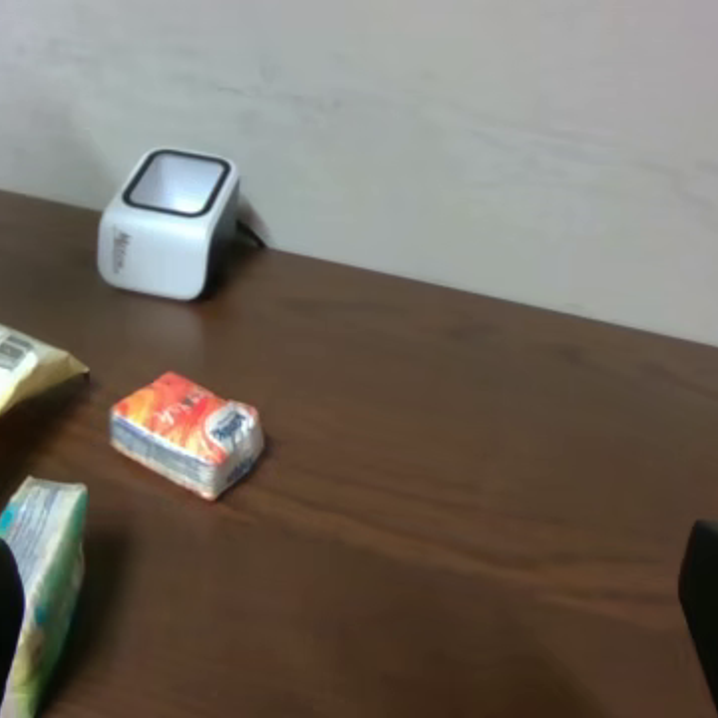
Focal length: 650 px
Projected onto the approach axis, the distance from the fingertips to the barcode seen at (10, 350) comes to 9.6 in.
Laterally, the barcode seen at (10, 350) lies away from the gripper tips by 7.0 in left.
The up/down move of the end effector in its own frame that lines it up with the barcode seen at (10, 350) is 2.7 in down.
